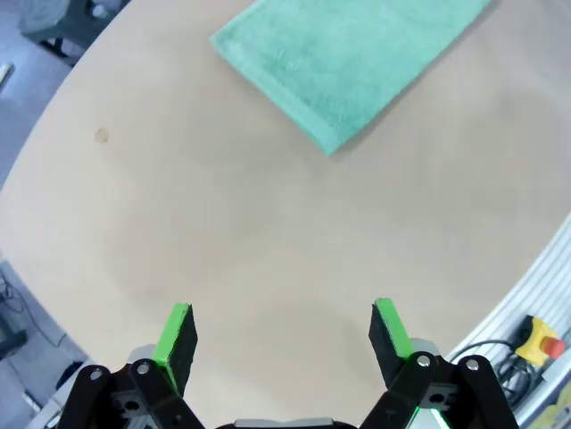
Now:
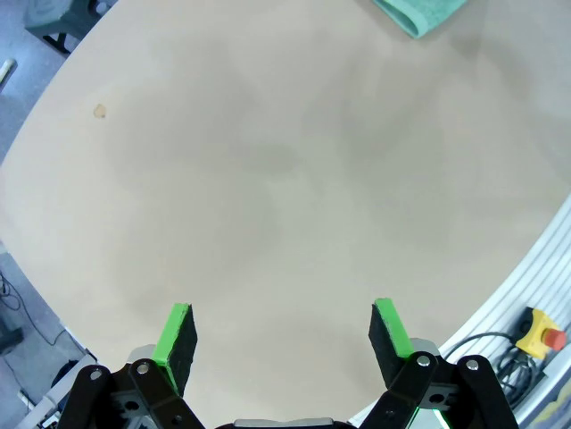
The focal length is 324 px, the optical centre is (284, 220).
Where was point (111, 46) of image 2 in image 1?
[109, 66]
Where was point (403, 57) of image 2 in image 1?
[411, 78]
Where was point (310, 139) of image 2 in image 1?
[316, 165]
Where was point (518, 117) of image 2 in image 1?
[524, 136]
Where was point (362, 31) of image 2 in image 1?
[369, 51]
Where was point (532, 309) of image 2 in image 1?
[532, 317]
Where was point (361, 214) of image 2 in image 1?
[367, 238]
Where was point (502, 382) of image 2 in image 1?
[502, 385]
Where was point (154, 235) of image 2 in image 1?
[162, 260]
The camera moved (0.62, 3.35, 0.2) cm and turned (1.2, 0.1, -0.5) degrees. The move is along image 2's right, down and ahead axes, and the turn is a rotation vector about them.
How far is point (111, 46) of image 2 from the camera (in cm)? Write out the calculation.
Same point in image 1: (109, 66)
Lens distortion: too large to triangulate
Depth by eye ≈ 30.9 cm
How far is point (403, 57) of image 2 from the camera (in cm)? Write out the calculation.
Same point in image 1: (411, 78)
Lens distortion: too large to triangulate
Depth by eye ≈ 30.9 cm
